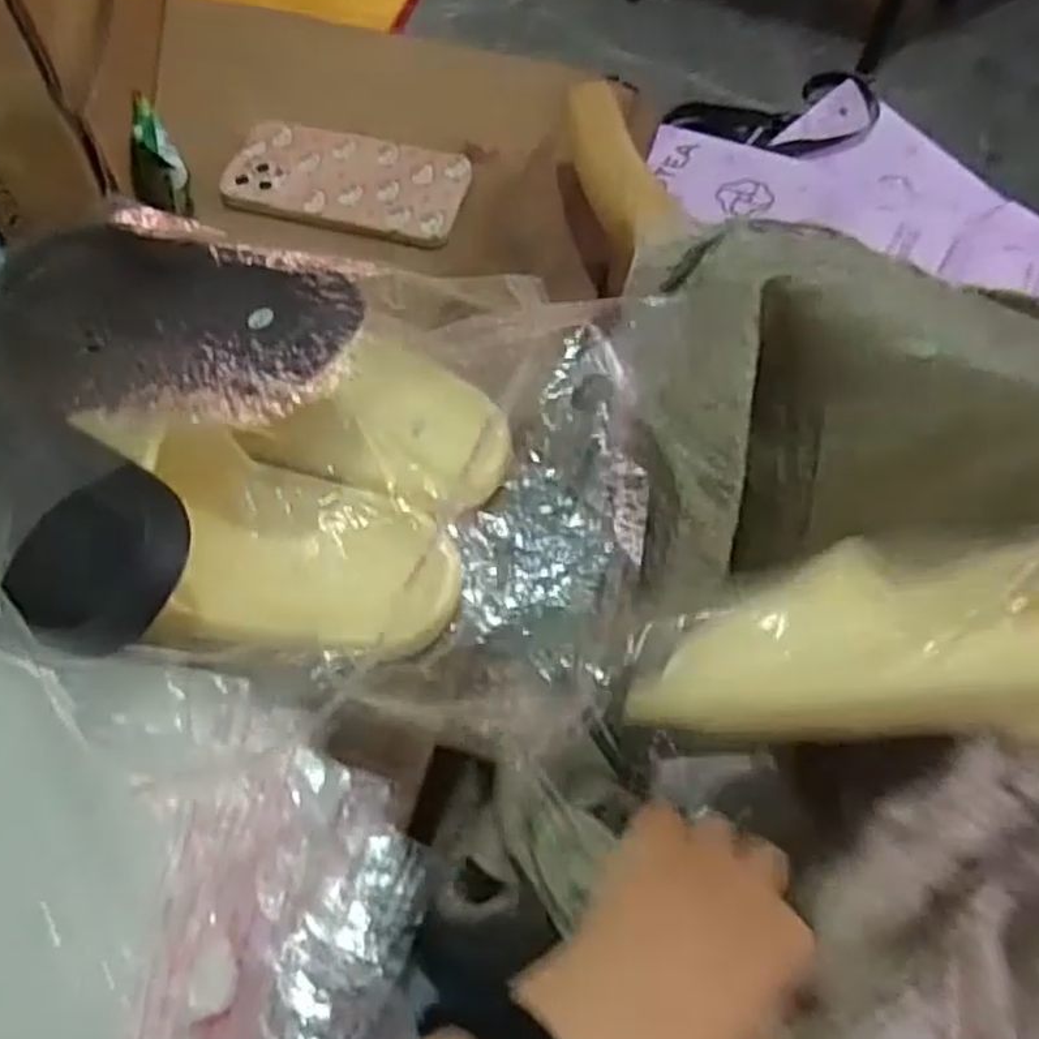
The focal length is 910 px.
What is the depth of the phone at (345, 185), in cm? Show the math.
Edges: (228, 162), (461, 206)
Real span across the line of sight ≈ 16.2 cm
Span in pixels = sqrt((461 - 228)^2 + (206 - 162)^2) = 237 px
Distance from the camera = focal length * real span / span in pixels = 910 * 16.2 / 237 = 62.2 cm
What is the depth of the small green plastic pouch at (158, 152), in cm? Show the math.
Edges: (147, 98), (159, 210)
Real span across the line of sight ≈ 7.4 cm
Span in pixels = sqrt((159 - 147)^2 + (210 - 98)^2) = 113 px
Distance from the camera = focal length * real span / span in pixels = 910 * 7.4 / 113 = 59.6 cm
